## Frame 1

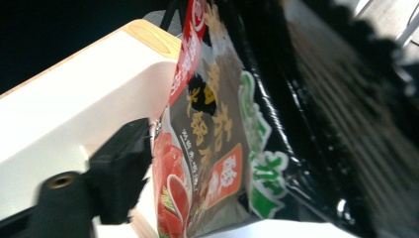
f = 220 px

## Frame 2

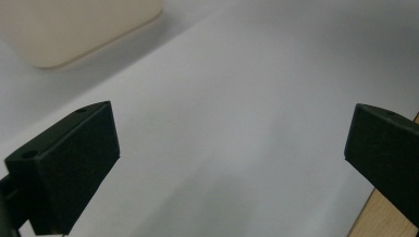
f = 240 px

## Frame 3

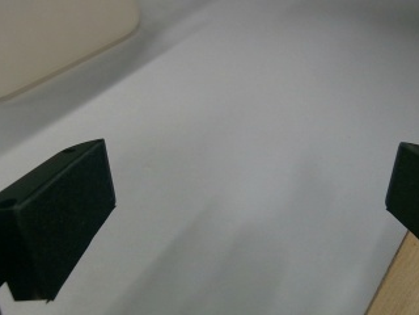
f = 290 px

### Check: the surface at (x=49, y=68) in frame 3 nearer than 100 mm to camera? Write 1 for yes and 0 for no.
0

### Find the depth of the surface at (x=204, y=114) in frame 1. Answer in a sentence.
The camera is 109 mm from the surface at (x=204, y=114) in frame 1.

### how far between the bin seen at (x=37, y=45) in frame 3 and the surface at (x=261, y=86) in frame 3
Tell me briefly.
Best guess: 141 mm.

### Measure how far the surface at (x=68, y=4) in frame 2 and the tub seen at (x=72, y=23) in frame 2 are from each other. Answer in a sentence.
They're about 14 mm apart.

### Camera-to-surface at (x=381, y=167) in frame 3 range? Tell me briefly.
Close to 151 mm.

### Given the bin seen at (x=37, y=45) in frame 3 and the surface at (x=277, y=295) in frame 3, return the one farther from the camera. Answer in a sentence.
The bin seen at (x=37, y=45) in frame 3 is further away.

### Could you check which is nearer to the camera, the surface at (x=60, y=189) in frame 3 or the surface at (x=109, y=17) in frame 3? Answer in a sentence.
The surface at (x=60, y=189) in frame 3 is closer to the camera.

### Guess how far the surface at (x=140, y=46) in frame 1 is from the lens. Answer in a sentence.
That's 387 mm.

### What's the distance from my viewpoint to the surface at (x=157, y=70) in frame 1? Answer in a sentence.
It's about 220 mm away.

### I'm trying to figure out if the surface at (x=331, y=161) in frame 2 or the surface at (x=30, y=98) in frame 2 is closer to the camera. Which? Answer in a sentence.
That would be the surface at (x=331, y=161) in frame 2.

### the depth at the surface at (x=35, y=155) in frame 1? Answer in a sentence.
It's roughly 178 mm from the lens.

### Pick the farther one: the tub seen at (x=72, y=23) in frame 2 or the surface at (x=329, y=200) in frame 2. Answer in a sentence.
The tub seen at (x=72, y=23) in frame 2 is the farther one.

